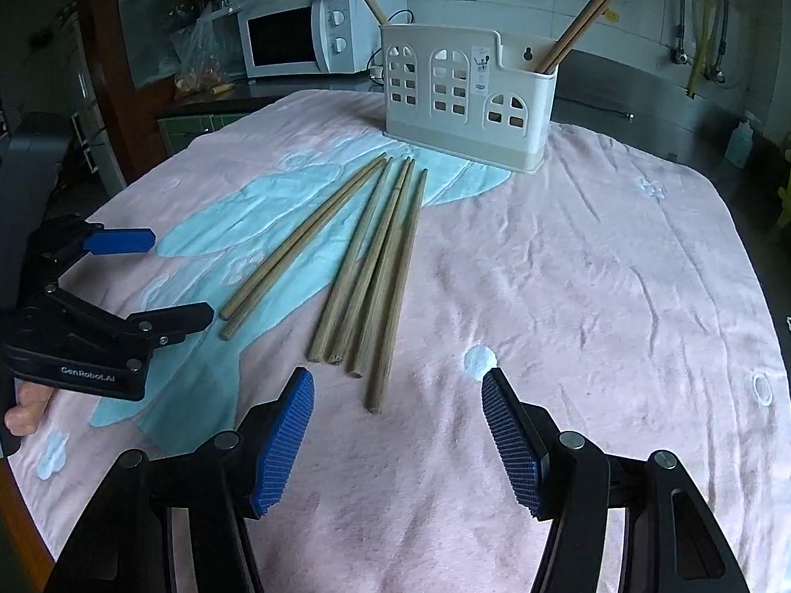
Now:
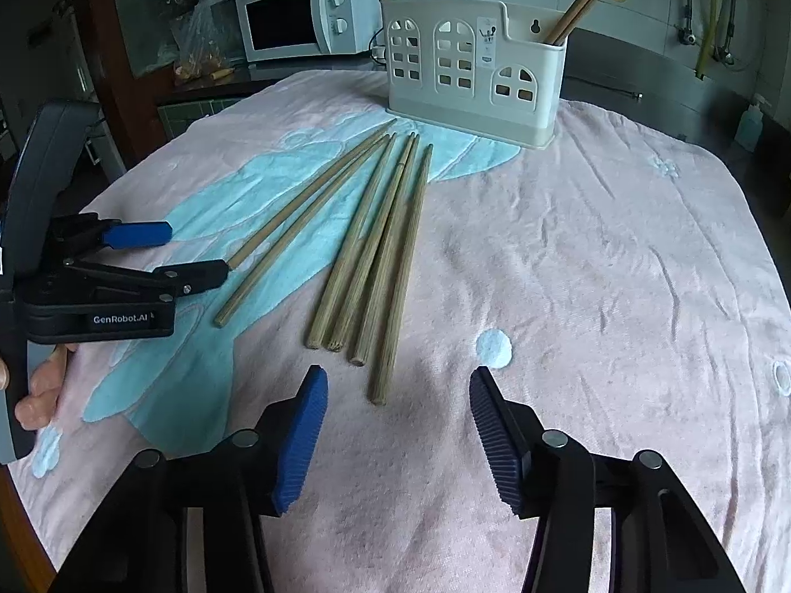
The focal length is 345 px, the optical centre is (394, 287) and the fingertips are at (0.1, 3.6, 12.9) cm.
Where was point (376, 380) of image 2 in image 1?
[373, 391]
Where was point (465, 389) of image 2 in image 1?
[454, 399]
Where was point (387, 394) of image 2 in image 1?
[383, 403]
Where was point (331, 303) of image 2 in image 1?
[331, 320]
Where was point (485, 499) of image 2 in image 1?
[472, 499]
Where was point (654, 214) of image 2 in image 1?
[638, 235]
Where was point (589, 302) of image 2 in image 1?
[571, 320]
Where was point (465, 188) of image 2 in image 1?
[456, 212]
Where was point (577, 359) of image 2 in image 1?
[558, 372]
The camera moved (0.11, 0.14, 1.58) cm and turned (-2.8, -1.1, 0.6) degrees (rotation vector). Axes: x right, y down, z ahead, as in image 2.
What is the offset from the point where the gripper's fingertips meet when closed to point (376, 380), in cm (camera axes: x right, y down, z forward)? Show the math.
In image 1: (373, 391)
Lens distortion: small
Without the rotation = (373, 391) rotated by (2.8, 1.1, -0.6) degrees = (381, 373)
Disparity in y = 373 - 380 = -7 px, too small to triangulate
Depth ≈ 15.1 cm
Right of the camera = (x - centre x) * depth / focal length = (376 - 394) * 15.1 / 345 = -0.8 cm
Down from the camera = (y - centre y) * depth / focal length = (380 - 287) * 15.1 / 345 = 4.1 cm
From the fingertips = (right, down, depth) - fingertips = (-0.8, 4.1, 15.1) - (0.1, 3.6, 12.9) = (-0.9, 0.5, 2.2) cm
Would the fingertips close on that exact spot? no
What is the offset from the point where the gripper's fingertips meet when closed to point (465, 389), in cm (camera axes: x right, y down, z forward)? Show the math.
In image 1: (454, 399)
Lens distortion: small
Without the rotation = (454, 399) rotated by (2.8, 1.1, -0.6) degrees = (461, 380)
Disparity in y = 380 - 389 = -9 px, too small to triangulate
Depth ≈ 14.7 cm
Right of the camera ≈ 3.2 cm
Down from the camera ≈ 4.6 cm
From the fingertips = (right, down, depth) - fingertips = (3.2, 4.6, 14.7) - (0.1, 3.6, 12.9) = (3.1, 1.0, 1.8) cm
Would the fingertips close on that exact spot? maybe
